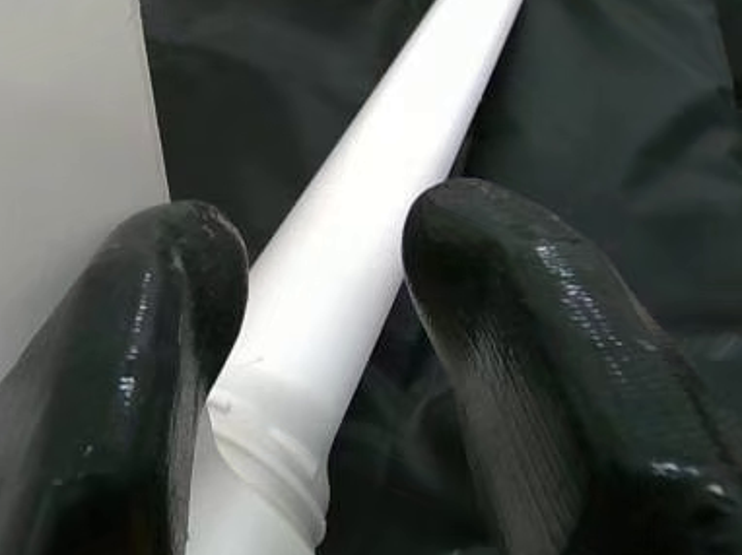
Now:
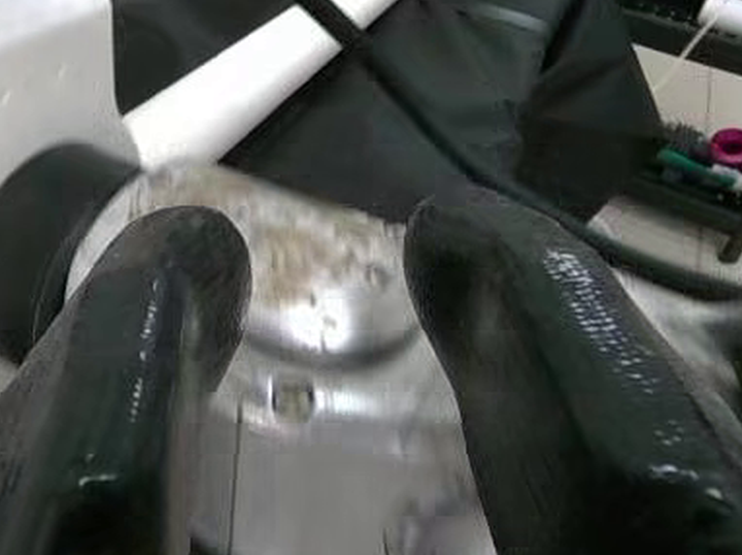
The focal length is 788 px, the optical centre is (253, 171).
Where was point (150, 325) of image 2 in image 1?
on the gripper
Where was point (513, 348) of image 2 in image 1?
on the gripper
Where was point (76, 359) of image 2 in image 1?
on the gripper
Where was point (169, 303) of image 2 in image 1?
on the gripper
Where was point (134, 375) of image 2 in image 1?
on the gripper
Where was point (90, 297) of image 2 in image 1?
on the gripper
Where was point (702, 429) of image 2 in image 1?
on the gripper
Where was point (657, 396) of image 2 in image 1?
on the gripper
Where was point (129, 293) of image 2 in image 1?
on the gripper
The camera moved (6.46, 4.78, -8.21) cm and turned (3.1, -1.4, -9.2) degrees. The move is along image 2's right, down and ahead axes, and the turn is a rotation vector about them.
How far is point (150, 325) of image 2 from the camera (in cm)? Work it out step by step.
Same point in image 1: it moves with the camera, so can't triangulate
Depth by eye ~ 6.9 cm
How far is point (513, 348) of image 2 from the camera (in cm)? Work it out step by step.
Same point in image 1: it moves with the camera, so can't triangulate
Depth by eye ~ 7.1 cm
